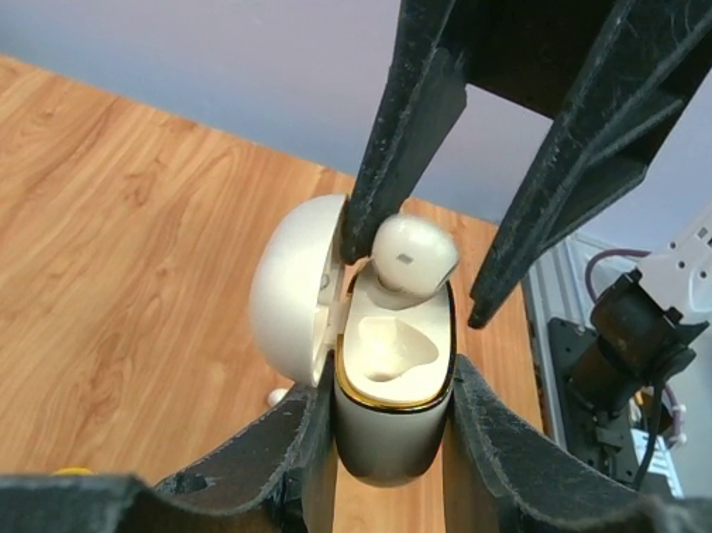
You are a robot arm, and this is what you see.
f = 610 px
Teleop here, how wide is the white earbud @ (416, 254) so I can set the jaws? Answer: 0.7 inches
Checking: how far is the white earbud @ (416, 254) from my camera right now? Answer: 4.7 inches
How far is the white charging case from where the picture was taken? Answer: 4.6 inches
